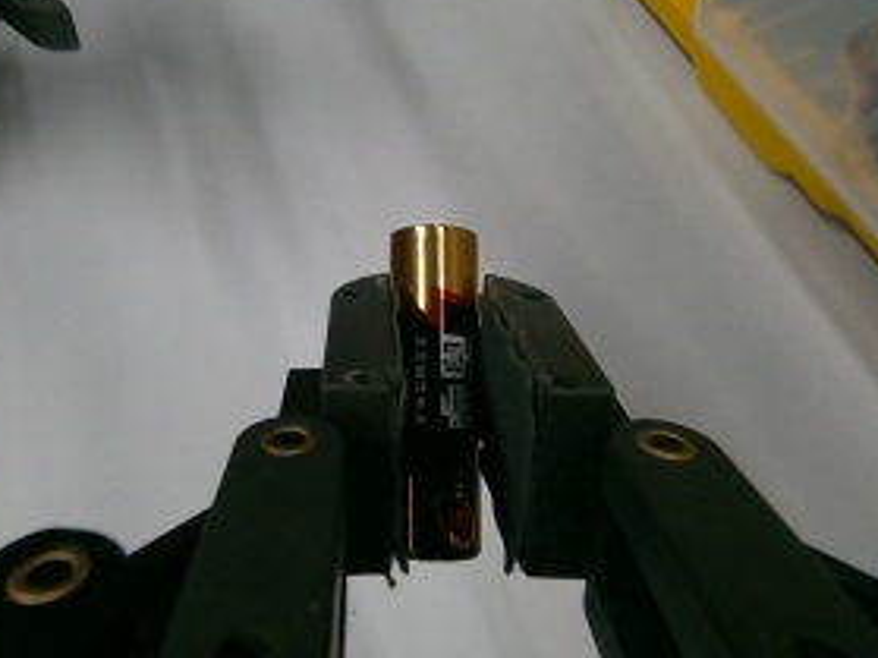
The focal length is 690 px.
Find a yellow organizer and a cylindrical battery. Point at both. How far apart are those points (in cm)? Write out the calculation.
Yellow organizer: at (841, 7), depth ≈ 20.5 cm
Cylindrical battery: at (435, 256), depth ≈ 9.5 cm
Gap across the image ≈ 15.5 cm
Depth gap = 20.5 − 9.5 = 11.0 cm
Straight-line distance = √(gap across the image² + depth gap²) = √(15.5² + 11.0²) = 19.0 cm
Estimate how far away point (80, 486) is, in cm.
25.4
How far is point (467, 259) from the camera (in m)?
0.097
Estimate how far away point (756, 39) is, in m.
0.248
